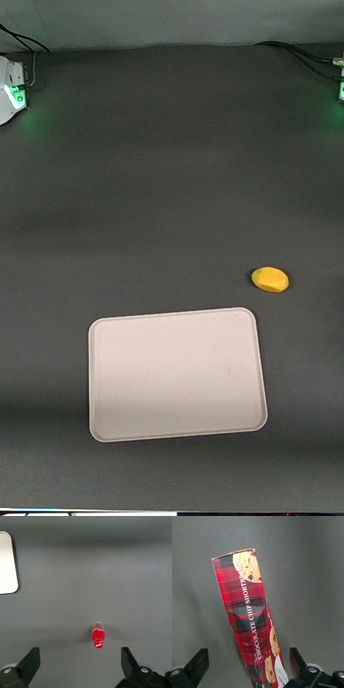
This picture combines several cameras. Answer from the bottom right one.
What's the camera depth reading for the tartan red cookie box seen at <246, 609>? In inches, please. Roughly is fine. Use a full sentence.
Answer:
The tartan red cookie box seen at <246, 609> appears at a camera distance of 6 inches.
